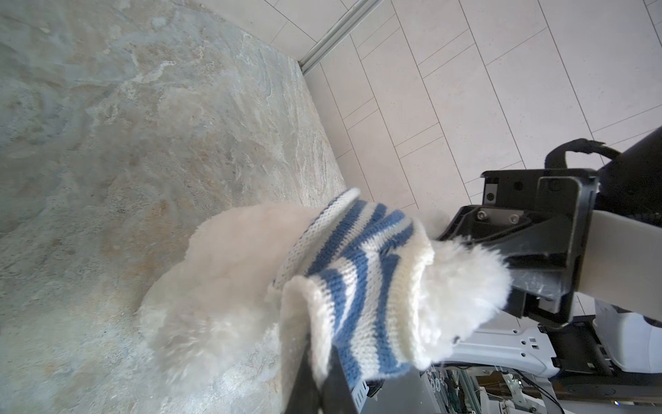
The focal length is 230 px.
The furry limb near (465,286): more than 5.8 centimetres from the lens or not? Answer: Yes.
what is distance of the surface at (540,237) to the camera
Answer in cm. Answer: About 13.7 centimetres.
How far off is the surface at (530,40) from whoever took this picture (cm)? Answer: About 52.8 centimetres.
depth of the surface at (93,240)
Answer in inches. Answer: About 9.6 inches.
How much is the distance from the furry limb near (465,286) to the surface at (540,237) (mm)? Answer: About 71 millimetres.
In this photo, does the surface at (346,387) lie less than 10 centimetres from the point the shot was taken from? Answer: Yes.
